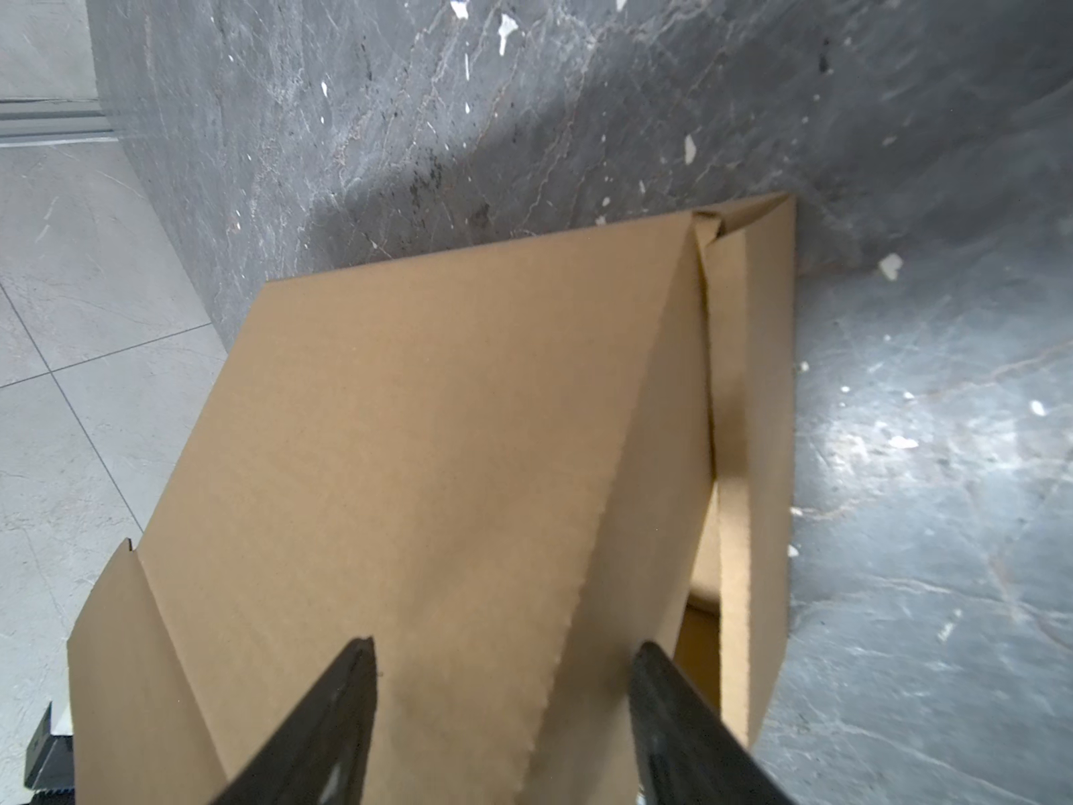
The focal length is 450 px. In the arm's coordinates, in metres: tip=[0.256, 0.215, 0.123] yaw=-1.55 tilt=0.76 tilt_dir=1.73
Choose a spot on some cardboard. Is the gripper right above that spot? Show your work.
Cardboard: at (457, 454)
Where the gripper would land: (723, 426)
Offset right in the picture ≈ -0.036 m
Offset up in the picture ≈ 0.022 m (measured in the arm's xy plane; from this camera angle, the point appears below the landing spot)
Picture right, in the arm's axes = (cos(yaw), sin(yaw)) = (cos(-1.55), sin(-1.55)) = (0.021, -1.000)
Picture up, in the arm's axes = (-sin(yaw), cos(yaw)) = (1.000, 0.021)
Move = offset right × picture right + offset up × picture up = -0.036 × (0.021, -1.000) + 0.022 × (1.000, 0.021) = (0.021, 0.036) m
Goal = tip + move = (0.256, 0.215) + (0.021, 0.036) = (0.277, 0.251) m
Distance to move = √(0.021² + 0.036²) = 0.042 m
Lined up (within 0.02 m)? 0.042 ≥ 0.02, so no
